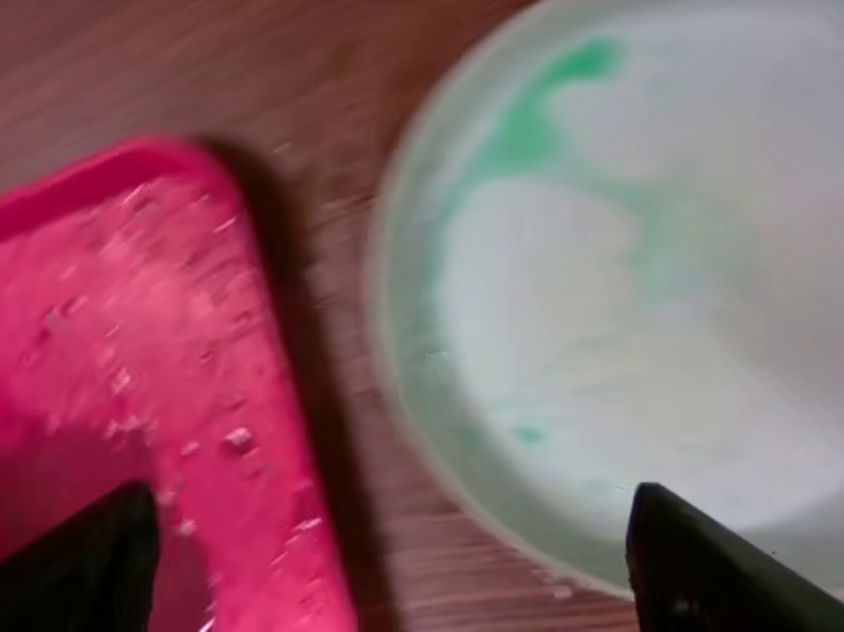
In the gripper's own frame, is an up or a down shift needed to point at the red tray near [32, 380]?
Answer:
down
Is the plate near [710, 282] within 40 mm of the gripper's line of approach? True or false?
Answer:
false
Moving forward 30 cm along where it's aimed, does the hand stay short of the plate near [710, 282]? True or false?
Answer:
false
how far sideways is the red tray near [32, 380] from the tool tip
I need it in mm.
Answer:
173 mm to the left
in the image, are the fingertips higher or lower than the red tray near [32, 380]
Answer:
lower
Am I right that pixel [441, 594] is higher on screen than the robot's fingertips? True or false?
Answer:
false
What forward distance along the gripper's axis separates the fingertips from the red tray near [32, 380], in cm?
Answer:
~17.8 cm
